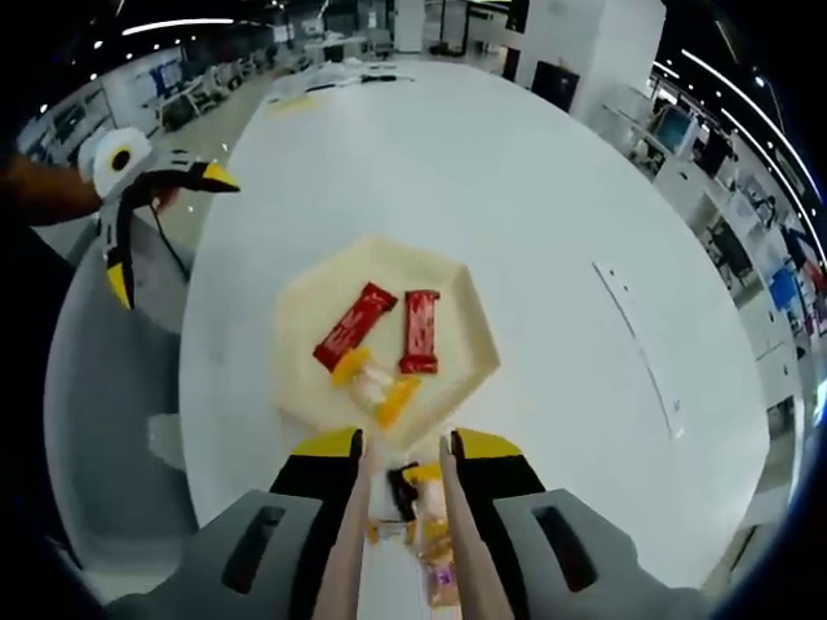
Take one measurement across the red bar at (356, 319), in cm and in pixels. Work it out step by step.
True size ≈ 9.6 cm
Opposite edges: (319, 360), (384, 290)
Size in pixels = sqrt((384 - 319)^2 + (360 - 290)^2) = 96 px
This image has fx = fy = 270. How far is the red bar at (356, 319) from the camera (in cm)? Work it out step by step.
Depth = focal length * true size / size in pixels = 270 * 9.6 / 96 = 27.0 cm
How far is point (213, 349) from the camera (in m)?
0.25
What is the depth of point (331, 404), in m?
0.23
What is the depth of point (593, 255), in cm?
35.2
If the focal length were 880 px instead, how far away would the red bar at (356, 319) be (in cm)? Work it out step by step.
Depth = focal length * true size / size in pixels = 880 * 9.6 / 96 = 88.0 cm
